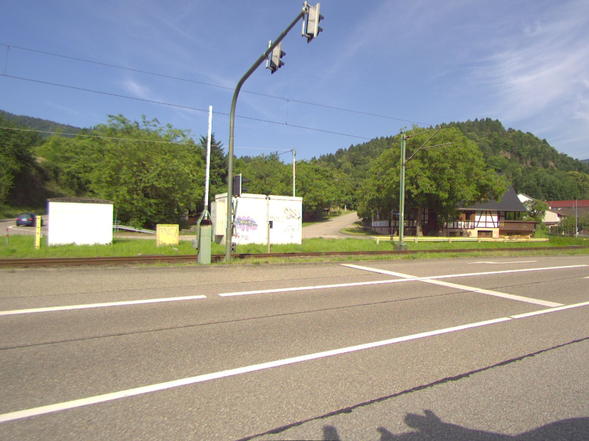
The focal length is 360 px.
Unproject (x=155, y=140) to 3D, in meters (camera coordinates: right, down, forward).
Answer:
(-14.08, -7.77, 37.23)

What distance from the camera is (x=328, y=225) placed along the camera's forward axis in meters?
56.0

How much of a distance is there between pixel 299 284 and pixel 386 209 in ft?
123

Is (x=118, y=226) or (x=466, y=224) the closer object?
(x=118, y=226)

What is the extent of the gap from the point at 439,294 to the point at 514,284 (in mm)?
2929

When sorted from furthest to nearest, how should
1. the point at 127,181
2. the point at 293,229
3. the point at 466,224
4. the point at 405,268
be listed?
the point at 466,224 → the point at 127,181 → the point at 293,229 → the point at 405,268

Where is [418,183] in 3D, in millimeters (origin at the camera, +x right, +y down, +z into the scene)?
(11796, -3340, 34139)

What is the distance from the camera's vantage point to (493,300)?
23.1 ft

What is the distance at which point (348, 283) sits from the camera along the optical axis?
27.8 ft

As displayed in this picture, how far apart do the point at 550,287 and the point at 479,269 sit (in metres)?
3.27

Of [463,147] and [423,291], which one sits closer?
[423,291]

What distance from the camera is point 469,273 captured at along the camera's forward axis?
10733 millimetres

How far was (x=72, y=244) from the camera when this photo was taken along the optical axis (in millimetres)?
17408

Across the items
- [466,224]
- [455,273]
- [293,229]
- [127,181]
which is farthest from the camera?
[466,224]

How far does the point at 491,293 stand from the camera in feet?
25.5

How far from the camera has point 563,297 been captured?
7.38 metres

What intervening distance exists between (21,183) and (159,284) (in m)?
84.6

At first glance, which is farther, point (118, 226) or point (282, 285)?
point (118, 226)

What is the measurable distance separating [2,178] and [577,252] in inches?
3074

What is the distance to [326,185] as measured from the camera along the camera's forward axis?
7582cm

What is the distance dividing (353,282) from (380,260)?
5289mm

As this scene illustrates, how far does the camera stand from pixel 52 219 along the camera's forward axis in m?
18.5

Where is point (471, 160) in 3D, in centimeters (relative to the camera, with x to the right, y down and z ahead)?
(1861, -609, 3758)
